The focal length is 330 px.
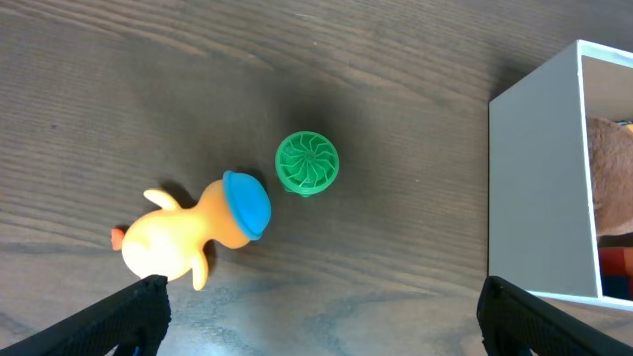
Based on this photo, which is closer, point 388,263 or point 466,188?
point 388,263

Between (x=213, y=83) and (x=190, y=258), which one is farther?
(x=213, y=83)

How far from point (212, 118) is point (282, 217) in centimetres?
10.6

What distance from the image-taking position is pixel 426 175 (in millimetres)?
304

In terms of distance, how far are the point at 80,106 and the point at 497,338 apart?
0.322 metres

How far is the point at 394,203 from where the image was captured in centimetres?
29.2

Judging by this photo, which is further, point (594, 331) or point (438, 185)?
point (438, 185)

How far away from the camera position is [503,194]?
287 millimetres

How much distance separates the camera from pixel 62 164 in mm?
255

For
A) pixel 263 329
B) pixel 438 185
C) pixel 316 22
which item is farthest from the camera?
pixel 316 22

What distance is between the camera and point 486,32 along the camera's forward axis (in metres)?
0.359

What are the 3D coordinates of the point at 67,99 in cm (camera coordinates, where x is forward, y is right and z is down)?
(26.9, -20.7, -6.5)

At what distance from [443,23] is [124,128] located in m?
0.335

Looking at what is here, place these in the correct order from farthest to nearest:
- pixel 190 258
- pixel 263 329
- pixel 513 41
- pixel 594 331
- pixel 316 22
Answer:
pixel 513 41 → pixel 316 22 → pixel 263 329 → pixel 190 258 → pixel 594 331

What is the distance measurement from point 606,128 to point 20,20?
48.6 centimetres

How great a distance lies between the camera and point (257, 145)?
0.934 ft

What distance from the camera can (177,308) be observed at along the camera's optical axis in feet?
0.798

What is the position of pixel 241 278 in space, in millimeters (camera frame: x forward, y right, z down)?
(256, -59, 79)

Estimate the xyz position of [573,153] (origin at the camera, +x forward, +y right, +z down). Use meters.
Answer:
(0.221, 0.177, -0.017)

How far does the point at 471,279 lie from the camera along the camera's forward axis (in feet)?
0.939

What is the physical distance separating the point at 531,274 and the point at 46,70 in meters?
0.420

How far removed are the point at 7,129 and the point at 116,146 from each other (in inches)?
3.21

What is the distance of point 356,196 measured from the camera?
0.944 feet
